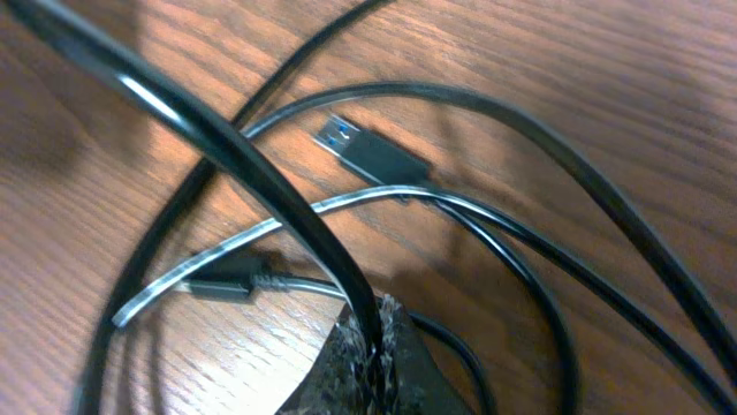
The surface at (x=431, y=276) is less than 200 millimetres from camera, true?

Yes

For this image, determine the depth of the surface at (x=318, y=102). No need to be exact. Don't use digits.

One hundred thirty-eight millimetres

depth of the surface at (x=698, y=357)
No need to be exact. Don't use digits.

One hundred three millimetres

i need the depth for the surface at (x=480, y=118)
No need to be exact. Don't use digits.

One hundred thirty millimetres

What's the straight distance from the surface at (x=396, y=72) over to the surface at (x=480, y=118)? No need to be exact. Don't use digits.

Thirty-six millimetres

The surface at (x=479, y=181) — depth? No need to be exact. Don't use digits.

One hundred twenty-four millimetres

What is the depth value of the surface at (x=396, y=72)? No need to be exact. Don't use digits.

One hundred thirty-nine millimetres

The surface at (x=479, y=181) is how far from the surface at (x=318, y=102)? No need to be exact. Don't use digits.

Sixty-five millimetres

